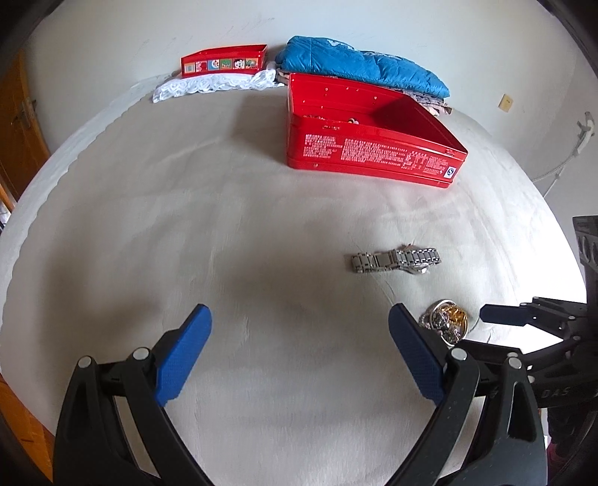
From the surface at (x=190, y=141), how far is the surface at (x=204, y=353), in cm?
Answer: 28.4cm
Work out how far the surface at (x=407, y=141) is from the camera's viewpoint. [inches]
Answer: 9.0in
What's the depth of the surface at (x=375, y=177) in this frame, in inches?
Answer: 10.6in
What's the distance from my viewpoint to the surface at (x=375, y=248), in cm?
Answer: 20.7cm
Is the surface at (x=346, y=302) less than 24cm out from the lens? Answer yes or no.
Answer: Yes
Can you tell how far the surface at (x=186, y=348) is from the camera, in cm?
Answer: 8.2cm
